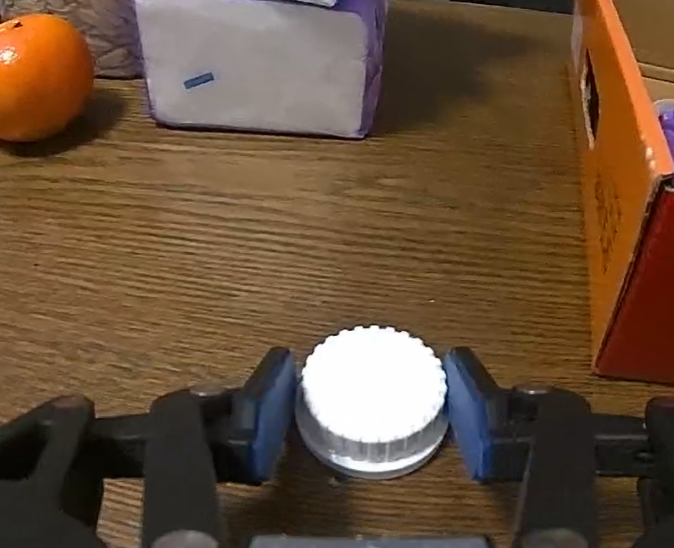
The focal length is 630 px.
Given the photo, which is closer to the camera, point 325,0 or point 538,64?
point 325,0

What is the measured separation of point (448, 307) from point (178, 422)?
12.5 centimetres

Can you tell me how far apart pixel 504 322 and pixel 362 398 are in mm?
78

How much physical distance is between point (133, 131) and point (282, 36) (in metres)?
0.088

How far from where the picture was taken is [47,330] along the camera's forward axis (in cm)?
19.4

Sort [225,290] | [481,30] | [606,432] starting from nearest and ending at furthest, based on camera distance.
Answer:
[606,432]
[225,290]
[481,30]

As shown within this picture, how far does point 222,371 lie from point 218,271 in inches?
1.69

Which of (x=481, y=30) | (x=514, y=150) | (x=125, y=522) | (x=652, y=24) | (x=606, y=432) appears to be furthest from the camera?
(x=481, y=30)

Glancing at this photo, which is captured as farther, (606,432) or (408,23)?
(408,23)

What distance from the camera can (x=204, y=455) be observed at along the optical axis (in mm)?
85

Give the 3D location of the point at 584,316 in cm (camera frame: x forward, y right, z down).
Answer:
(19.9, 8.1, 1.5)

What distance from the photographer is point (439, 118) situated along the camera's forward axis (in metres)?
0.288

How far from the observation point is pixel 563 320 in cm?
19.8

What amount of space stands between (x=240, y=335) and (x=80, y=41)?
0.559 ft

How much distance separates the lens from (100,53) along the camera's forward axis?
30.6 centimetres

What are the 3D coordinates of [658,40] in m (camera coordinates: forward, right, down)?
(0.308, 0.182, -0.129)

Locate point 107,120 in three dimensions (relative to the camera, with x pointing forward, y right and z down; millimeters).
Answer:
(289, -113, -72)

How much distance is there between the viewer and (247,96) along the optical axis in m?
0.263

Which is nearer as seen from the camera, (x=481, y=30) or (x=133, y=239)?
(x=133, y=239)

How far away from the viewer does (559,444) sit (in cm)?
8.5

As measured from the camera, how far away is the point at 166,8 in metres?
0.237

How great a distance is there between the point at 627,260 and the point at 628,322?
0.066 ft

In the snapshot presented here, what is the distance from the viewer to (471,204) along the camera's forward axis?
0.793 ft
